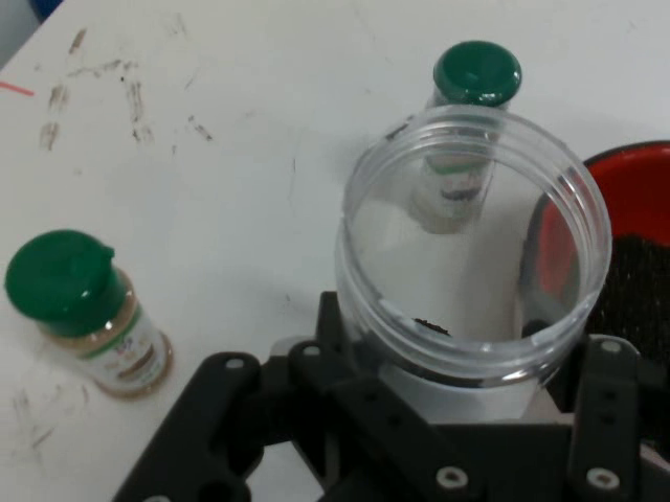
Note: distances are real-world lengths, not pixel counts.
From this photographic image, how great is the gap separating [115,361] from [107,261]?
54 millimetres

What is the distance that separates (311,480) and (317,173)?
0.562 ft

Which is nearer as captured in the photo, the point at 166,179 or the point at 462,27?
the point at 166,179

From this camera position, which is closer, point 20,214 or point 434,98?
point 434,98

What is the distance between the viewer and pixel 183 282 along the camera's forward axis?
337mm

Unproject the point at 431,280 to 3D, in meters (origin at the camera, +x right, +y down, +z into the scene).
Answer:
(0.051, 0.016, 0.335)

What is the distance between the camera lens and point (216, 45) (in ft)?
1.388

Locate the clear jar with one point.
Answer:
(473, 246)

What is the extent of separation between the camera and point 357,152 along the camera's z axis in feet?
1.241

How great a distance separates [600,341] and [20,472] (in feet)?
0.853

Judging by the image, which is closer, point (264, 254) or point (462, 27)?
point (264, 254)

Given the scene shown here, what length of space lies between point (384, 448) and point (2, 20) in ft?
2.024

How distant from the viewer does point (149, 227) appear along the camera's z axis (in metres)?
0.354

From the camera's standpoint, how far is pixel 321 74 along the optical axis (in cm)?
40.9

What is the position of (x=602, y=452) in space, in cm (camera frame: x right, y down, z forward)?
(4.3, 3.3, 10.3)

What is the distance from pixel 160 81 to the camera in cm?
40.8

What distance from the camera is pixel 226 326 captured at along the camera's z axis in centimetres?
32.4

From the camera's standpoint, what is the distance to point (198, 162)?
0.375 metres
